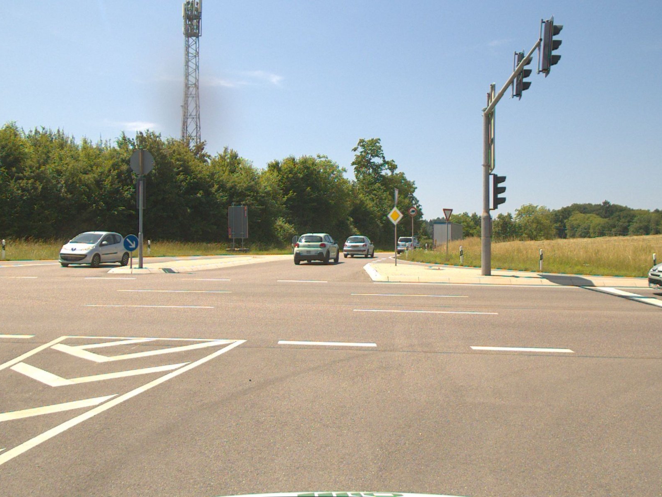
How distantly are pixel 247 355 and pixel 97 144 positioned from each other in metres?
62.0

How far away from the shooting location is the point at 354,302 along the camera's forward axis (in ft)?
52.1

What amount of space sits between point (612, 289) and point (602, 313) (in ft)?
21.3

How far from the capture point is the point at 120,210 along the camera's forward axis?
2110 inches

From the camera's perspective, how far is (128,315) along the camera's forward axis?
12.9m

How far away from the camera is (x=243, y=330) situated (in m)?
11.2

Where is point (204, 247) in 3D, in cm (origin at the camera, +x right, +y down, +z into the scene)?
(-1055, -12, 5550)

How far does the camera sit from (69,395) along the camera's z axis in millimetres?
6435

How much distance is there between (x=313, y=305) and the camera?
1490 cm

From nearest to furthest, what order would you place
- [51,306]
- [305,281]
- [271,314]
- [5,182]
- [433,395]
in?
[433,395], [271,314], [51,306], [305,281], [5,182]

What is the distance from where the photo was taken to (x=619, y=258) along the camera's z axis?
33.2 meters

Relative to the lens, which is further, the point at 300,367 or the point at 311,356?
the point at 311,356

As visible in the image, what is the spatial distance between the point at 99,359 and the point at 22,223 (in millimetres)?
46553

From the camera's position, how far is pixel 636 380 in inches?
311

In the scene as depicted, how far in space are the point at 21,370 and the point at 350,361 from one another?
396 centimetres

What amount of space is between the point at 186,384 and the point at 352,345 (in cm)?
343

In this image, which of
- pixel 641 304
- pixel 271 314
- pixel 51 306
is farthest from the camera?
pixel 641 304

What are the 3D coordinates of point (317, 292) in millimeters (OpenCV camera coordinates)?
(-353, 1129, 17982)

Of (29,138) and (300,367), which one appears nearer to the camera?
(300,367)

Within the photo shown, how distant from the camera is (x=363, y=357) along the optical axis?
9.06m

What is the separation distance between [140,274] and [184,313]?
1118 centimetres

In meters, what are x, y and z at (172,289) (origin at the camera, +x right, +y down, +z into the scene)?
(-4.39, 1.08, 18.41)

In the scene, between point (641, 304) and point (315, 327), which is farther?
point (641, 304)
